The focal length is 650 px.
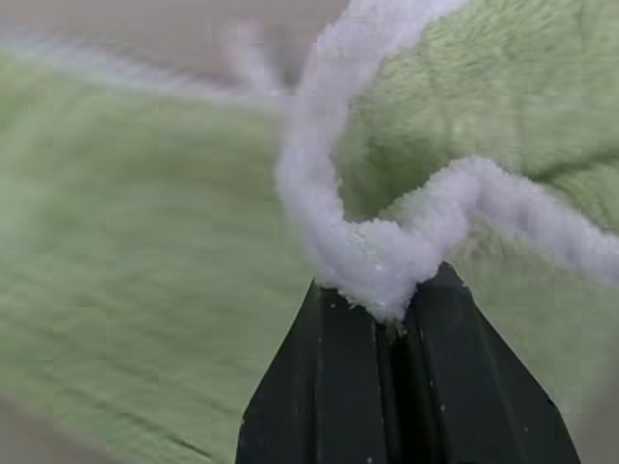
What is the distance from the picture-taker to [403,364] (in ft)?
0.238

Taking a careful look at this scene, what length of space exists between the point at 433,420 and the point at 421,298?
0.048 ft

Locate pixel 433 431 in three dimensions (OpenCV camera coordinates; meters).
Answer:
(0.012, 0.019, 0.063)

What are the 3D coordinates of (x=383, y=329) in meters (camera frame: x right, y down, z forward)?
(0.008, 0.011, 0.074)

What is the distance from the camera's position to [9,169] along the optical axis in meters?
0.212

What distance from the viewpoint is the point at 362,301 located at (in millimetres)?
74

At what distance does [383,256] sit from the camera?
0.075 m

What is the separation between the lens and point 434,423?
0.063 metres

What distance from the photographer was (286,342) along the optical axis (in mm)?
73

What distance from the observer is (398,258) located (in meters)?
0.076

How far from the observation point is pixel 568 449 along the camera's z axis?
0.063 metres

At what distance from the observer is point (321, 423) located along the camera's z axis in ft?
0.206

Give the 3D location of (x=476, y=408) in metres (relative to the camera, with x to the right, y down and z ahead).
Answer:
(0.016, 0.017, 0.064)
